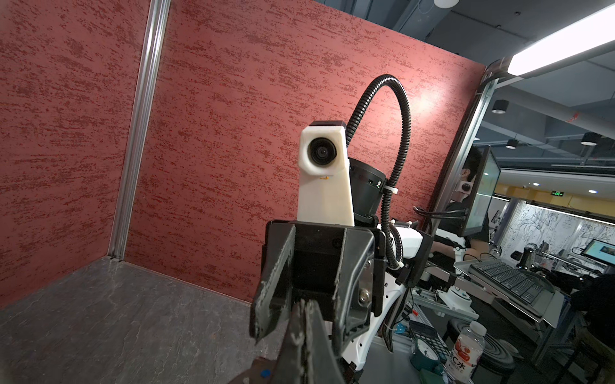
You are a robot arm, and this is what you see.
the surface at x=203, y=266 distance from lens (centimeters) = 80
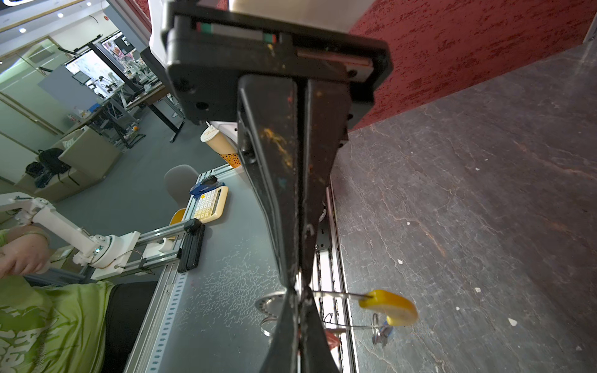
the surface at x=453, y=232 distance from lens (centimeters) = 40
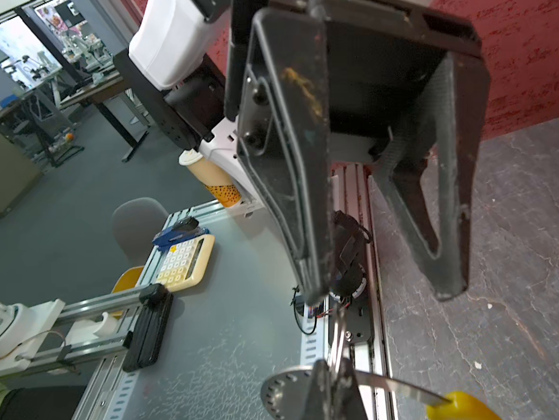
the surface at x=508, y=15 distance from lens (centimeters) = 51
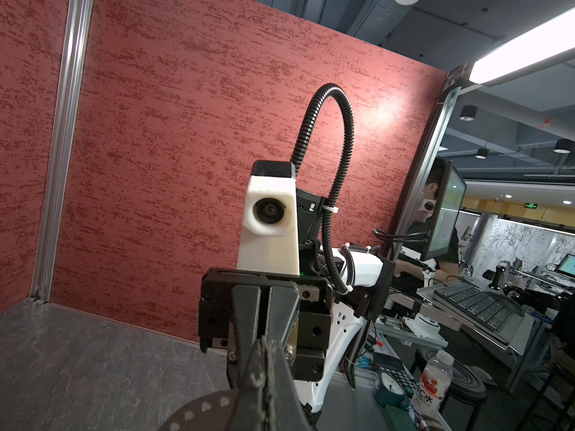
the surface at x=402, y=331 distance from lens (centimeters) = 124
